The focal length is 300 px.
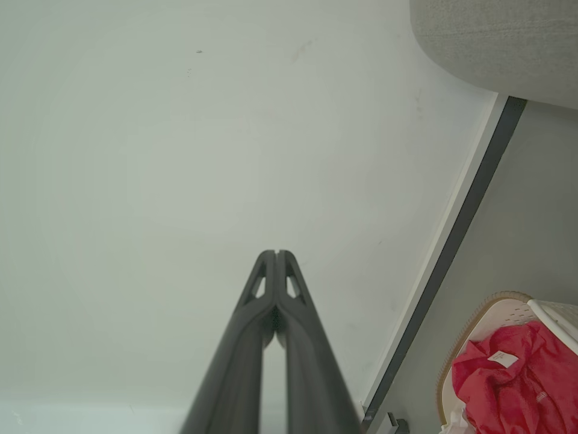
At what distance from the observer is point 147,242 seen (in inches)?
24.66

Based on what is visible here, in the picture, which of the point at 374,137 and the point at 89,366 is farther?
the point at 89,366

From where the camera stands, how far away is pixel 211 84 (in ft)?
1.645

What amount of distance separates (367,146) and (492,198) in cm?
29.6

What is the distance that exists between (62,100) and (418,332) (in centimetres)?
97.8

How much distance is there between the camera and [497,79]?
0.956ft

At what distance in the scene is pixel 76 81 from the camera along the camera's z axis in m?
0.478

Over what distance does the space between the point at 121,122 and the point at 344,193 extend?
0.434 m

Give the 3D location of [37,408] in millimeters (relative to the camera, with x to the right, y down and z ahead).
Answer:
(-838, 634, 864)

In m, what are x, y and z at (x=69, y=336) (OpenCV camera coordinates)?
(-0.587, 0.316, 0.731)

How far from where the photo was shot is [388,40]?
1.627 feet

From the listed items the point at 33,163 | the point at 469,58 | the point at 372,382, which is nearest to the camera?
the point at 469,58

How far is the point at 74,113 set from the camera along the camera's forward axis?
498 mm

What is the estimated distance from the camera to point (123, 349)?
0.769 m

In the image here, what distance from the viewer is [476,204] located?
650 mm

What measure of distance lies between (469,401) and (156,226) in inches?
25.21

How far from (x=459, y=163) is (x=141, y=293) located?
767mm

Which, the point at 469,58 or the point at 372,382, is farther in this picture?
the point at 372,382

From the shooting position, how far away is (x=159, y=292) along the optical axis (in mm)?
691

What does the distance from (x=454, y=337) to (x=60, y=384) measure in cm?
112.6

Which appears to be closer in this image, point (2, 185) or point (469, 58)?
point (469, 58)

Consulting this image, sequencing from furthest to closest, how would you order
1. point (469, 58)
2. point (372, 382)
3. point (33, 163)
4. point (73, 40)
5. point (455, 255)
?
point (372, 382), point (455, 255), point (33, 163), point (73, 40), point (469, 58)

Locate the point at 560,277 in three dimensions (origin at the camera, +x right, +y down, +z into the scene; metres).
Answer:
(0.438, 0.097, 0.463)
